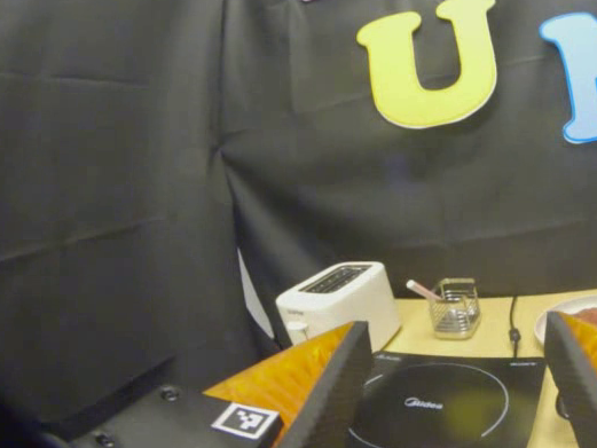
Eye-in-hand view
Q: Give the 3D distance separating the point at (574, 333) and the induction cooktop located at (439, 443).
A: About 32.5 cm.
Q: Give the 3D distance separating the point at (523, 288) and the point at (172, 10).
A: About 144.0 cm.
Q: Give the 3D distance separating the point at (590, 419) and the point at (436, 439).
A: About 35.2 cm.
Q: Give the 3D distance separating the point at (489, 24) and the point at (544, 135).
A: About 32.0 cm.
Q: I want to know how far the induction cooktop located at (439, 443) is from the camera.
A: About 32.4 cm.
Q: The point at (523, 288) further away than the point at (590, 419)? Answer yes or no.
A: Yes.
